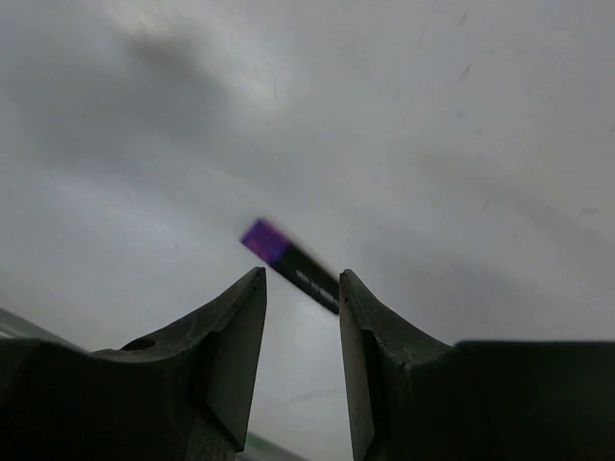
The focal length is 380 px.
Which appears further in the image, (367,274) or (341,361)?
(341,361)

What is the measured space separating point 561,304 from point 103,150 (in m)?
0.405

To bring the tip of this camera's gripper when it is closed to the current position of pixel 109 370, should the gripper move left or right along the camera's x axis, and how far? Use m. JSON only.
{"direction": "left", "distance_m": 0.019}

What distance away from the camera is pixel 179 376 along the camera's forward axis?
6.0 cm

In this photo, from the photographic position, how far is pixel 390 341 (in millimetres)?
78

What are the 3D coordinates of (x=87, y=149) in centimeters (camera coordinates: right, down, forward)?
(-18.6, -6.4, 30.6)

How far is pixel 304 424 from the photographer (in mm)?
361

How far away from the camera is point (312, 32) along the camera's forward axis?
27.8 centimetres

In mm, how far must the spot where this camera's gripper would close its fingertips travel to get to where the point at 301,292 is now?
182

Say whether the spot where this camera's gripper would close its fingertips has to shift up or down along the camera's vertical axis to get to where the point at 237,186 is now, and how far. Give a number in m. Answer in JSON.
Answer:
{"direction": "up", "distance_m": 0.053}

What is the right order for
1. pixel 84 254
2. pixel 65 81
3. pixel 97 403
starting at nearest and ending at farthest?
pixel 97 403 → pixel 65 81 → pixel 84 254

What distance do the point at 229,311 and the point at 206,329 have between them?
1.2cm

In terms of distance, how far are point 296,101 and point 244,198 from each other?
87 mm

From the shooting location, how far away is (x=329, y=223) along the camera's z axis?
0.311m

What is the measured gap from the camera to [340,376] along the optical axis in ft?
1.133

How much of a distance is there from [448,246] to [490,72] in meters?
0.137

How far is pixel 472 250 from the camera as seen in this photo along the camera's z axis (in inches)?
12.25

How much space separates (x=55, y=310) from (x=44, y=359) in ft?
1.245

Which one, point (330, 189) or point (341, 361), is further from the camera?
point (341, 361)

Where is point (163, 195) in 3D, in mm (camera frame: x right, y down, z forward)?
(-126, -27, 312)

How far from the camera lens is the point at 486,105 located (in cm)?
28.4

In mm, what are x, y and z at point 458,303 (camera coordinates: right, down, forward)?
(123, 65, 323)

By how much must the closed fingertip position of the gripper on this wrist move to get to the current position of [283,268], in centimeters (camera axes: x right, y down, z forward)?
(-2.0, 1.4, 15.7)

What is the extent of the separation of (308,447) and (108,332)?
0.221 meters

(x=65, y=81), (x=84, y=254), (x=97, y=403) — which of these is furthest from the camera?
(x=84, y=254)

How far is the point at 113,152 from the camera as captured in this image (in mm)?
305

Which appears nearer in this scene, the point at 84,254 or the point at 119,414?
the point at 119,414
